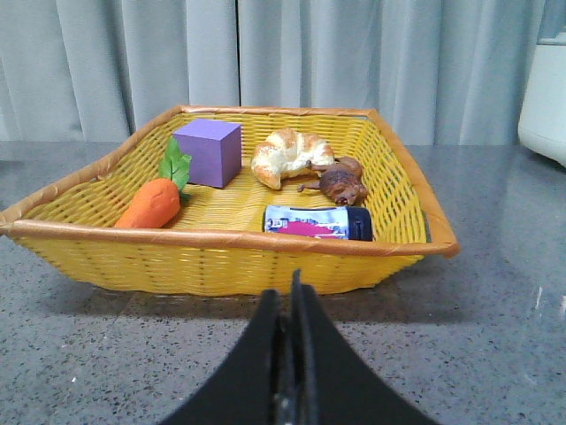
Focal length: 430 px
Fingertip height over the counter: 104 millimeters
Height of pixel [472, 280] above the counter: 0 millimeters
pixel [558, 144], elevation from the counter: 40 millimeters
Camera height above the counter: 175 millimeters
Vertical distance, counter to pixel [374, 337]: 0 millimeters
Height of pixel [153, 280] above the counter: 25 millimeters
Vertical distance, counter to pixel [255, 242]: 63 millimeters
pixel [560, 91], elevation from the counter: 106 millimeters
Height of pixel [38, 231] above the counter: 67 millimeters
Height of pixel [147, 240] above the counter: 63 millimeters
